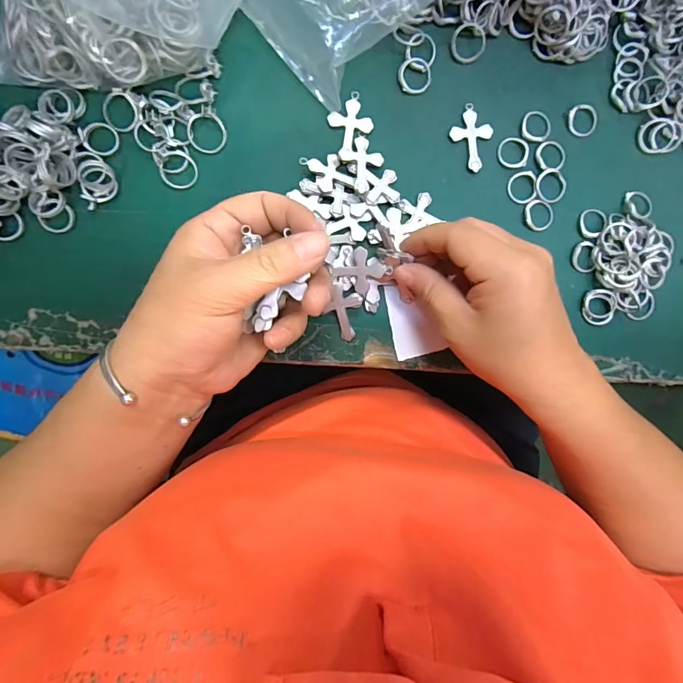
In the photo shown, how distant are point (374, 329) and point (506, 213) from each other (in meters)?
0.122

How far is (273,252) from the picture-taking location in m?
0.183

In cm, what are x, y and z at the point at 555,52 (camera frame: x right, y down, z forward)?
(14.5, -19.5, 26.0)

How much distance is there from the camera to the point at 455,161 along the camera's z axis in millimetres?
270

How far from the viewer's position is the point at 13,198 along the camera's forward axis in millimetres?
255

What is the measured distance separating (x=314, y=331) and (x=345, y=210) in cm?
8.2

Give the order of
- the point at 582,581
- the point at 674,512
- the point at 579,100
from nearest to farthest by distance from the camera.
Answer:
the point at 582,581
the point at 674,512
the point at 579,100

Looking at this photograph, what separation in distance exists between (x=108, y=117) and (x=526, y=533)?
33.2 centimetres

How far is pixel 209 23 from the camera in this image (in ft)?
0.748

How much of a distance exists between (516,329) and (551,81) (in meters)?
0.193

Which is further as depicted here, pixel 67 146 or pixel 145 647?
pixel 67 146

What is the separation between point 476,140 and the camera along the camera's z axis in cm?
26.7

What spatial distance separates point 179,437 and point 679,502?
11.15 inches

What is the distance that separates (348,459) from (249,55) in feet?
0.842

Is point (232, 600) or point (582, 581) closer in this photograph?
point (232, 600)

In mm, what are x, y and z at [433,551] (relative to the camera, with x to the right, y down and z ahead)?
(43, 95, 195)

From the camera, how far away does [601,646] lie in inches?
6.41

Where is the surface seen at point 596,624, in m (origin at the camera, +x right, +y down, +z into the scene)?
(0.104, 0.114, 0.169)

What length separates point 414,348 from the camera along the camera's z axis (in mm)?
281

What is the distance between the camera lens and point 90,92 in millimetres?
258

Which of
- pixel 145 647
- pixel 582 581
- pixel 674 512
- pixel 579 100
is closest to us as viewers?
pixel 145 647

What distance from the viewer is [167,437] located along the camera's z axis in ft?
0.733

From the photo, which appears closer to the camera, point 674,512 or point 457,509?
point 457,509
